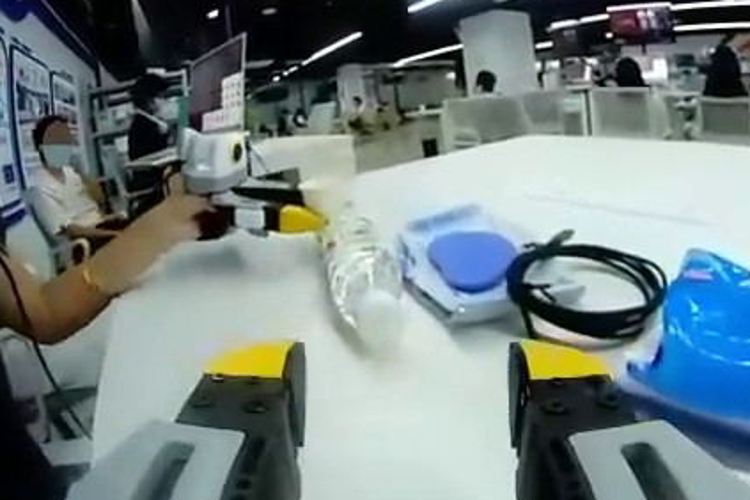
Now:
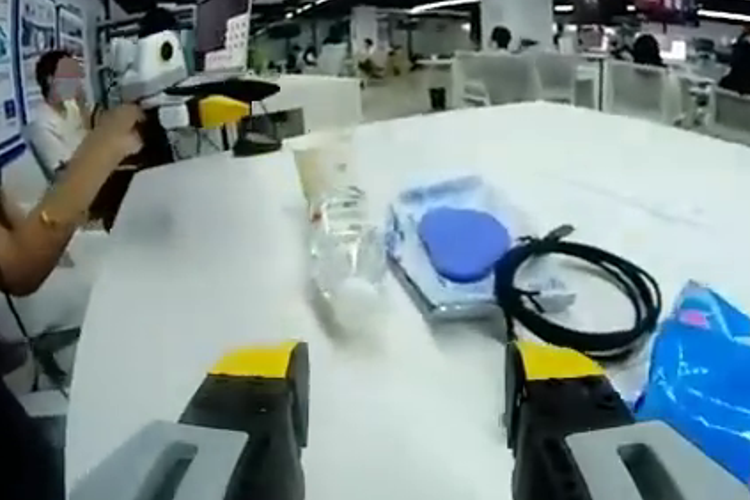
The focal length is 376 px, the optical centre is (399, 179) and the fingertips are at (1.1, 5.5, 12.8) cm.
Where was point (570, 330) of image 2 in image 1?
[583, 313]
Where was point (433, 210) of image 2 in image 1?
[439, 236]
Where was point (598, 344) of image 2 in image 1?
[610, 325]
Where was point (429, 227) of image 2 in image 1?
[438, 250]
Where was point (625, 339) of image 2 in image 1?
[636, 318]
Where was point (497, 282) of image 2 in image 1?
[509, 285]
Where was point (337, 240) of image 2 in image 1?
[353, 261]
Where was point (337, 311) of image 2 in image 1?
[358, 326]
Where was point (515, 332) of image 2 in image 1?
[533, 325]
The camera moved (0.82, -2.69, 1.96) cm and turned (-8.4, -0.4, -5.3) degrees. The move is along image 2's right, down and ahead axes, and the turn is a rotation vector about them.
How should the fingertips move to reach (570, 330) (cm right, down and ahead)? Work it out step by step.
Match in image 1: (583, 313)
Lens distortion: large, but it has little effect on this depth
Without the rotation = (583, 313) rotated by (8.4, 0.4, 5.3) degrees = (568, 270)
Disparity in y = 270 − 330 = -60 px
Pixels from centre = 270 − 179 = 91 px
Depth = (focal length × move down − pixels from centre × move ahead) / disparity = (376 × (-2.69) − 91 × 1.96) / (-60) = (-1011.44 − 178.36) / (-60) = -1189.8 / (-60) = 19.8 cm
Right of the camera ≈ 10.3 cm
Down from the camera ≈ 9.2 cm
Offset = (right, down, depth) − fingertips = (10.3, 9.2, 19.8) − (1.1, 5.5, 12.8) = (9.2, 3.7, 7.0) cm
Would closing now pinch that exact spot? no
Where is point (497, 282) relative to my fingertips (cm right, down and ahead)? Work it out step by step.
Match in image 1: (509, 285)
Lens distortion: small
Without the rotation = (509, 285) rotated by (8.4, 0.4, 5.3) degrees = (501, 237)
Disparity in y = 237 − 282 = -45 px
Pixels from centre = 237 − 179 = 58 px
Depth = (focal length × move down − pixels from centre × move ahead) / disparity = (376 × (-2.69) − 58 × 1.96) / (-45) = (-1011.44 − 113.68) / (-45) = -1125.12 / (-45) = 25.0 cm
Right of the camera ≈ 6.8 cm
Down from the camera ≈ 7.2 cm
Offset = (right, down, depth) − fingertips = (6.8, 7.2, 25.0) − (1.1, 5.5, 12.8) = (5.7, 1.7, 12.2) cm
Would closing now pinch that exact spot? no
